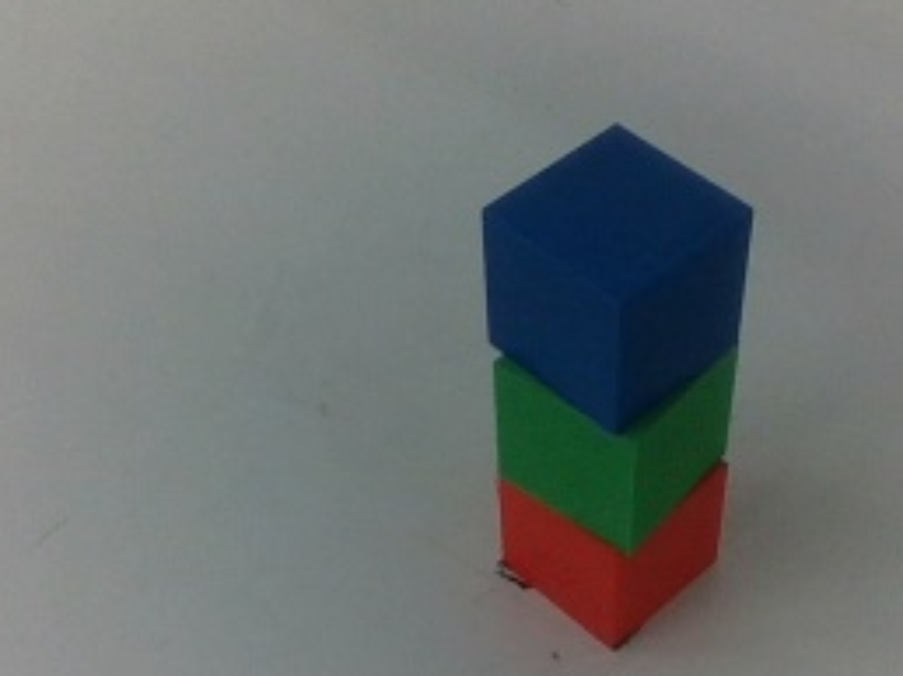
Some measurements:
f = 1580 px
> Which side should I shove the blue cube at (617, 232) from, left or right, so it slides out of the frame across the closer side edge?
left
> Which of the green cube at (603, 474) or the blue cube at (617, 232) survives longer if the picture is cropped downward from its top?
the green cube
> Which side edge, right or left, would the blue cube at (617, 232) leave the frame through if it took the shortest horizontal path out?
right
